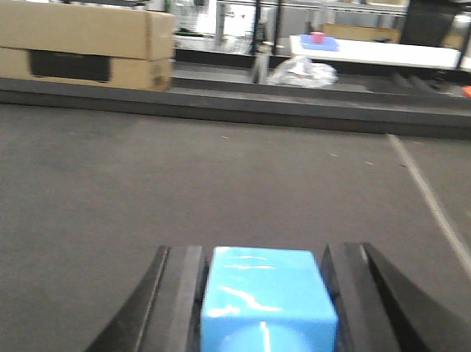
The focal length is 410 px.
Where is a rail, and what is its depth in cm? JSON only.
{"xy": [288, 108], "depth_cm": 121.9}
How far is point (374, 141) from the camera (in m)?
1.117
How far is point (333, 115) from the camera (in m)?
1.220
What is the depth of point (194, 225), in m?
0.754
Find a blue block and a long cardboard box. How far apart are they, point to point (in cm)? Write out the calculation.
Blue block: at (263, 293), depth ≈ 9.2 cm
Long cardboard box: at (81, 34), depth ≈ 127.8 cm
Gap in the image plane ≈ 71.3 cm
Depth gap = 127.8 − 9.2 = 118.6 cm
Straight-line distance = √(gap in the image plane² + depth gap²) = √(71.3² + 118.6²) = 138.4 cm
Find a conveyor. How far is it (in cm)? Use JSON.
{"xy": [164, 178], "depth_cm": 85.8}
